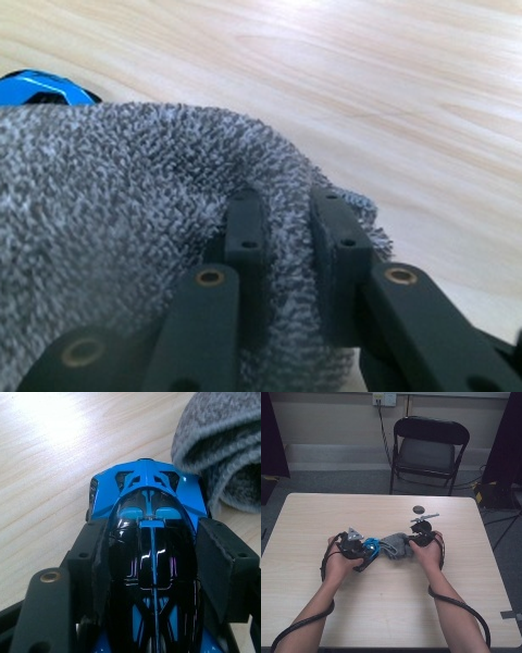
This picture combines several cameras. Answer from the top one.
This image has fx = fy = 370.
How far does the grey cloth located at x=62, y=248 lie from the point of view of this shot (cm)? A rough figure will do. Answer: 7
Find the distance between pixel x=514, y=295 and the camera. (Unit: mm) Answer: 118
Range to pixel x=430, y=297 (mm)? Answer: 63
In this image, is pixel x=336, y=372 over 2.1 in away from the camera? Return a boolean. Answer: True
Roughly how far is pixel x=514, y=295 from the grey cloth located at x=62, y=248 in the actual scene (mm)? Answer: 130
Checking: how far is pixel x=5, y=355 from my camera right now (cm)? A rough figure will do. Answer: 7
